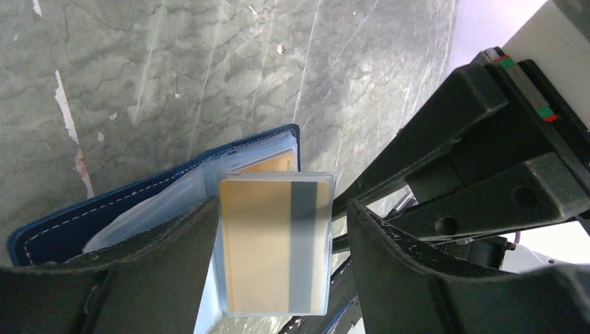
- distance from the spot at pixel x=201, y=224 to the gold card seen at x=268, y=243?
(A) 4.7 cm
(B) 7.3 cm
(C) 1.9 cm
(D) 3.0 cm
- A
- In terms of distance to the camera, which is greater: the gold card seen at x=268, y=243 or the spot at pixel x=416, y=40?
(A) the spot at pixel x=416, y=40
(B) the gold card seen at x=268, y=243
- A
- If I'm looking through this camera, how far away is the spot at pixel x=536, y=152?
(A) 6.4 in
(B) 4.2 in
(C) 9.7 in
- B
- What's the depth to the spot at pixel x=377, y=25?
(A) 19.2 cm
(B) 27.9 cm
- B
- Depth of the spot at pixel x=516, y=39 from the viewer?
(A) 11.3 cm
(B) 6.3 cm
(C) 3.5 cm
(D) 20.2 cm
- A
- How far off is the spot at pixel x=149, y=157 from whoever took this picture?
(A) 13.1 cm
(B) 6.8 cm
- A
